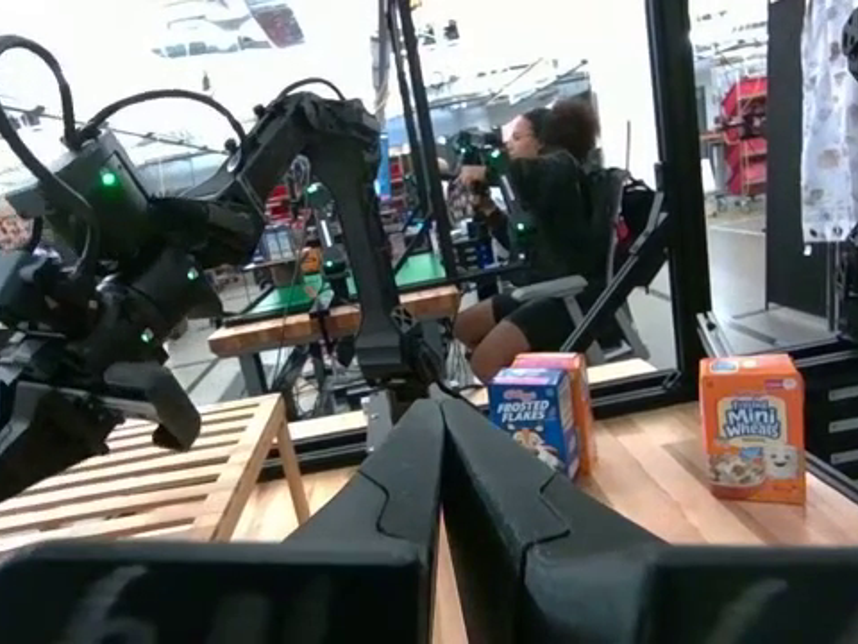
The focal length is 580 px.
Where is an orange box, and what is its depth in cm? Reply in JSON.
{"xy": [751, 387], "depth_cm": 49.8}
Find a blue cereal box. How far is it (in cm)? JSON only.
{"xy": [528, 392], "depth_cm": 57.3}
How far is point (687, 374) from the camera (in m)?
0.733
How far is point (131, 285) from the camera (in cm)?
38.2
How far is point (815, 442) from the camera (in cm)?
72.0
